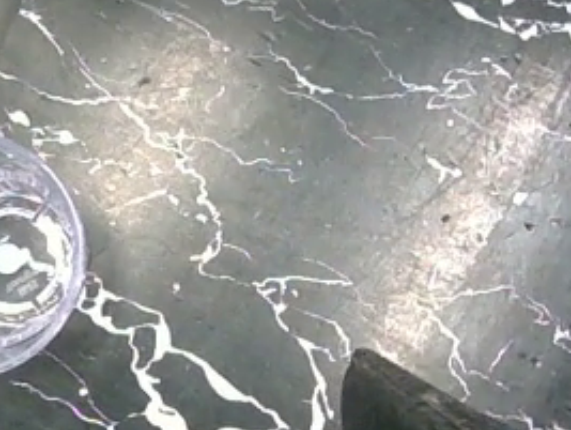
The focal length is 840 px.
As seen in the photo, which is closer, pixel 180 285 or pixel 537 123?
pixel 180 285

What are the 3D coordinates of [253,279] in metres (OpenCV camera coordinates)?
(-0.015, 0.028, 0.366)

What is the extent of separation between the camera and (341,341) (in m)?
0.369

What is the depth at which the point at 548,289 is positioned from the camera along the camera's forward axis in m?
0.380

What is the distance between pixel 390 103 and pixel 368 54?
0.023 meters

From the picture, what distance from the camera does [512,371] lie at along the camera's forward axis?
1.234 feet

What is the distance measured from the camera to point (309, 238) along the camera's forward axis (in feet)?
1.214

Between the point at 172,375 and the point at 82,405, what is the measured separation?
4.1 cm

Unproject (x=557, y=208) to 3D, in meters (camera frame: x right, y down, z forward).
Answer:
(0.113, -0.002, 0.383)

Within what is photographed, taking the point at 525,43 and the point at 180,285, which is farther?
the point at 525,43

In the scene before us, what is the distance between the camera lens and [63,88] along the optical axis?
362mm

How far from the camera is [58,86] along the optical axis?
362 millimetres

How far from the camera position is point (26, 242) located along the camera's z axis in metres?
0.351

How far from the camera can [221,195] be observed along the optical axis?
0.367m

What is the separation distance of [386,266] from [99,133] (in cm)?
13.6

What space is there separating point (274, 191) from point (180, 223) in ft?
0.141

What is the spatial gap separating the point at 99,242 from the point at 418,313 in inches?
5.52

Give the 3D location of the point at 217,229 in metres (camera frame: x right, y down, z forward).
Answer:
(-0.030, 0.007, 0.366)

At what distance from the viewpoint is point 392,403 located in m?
0.123

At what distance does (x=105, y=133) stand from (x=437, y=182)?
0.144m
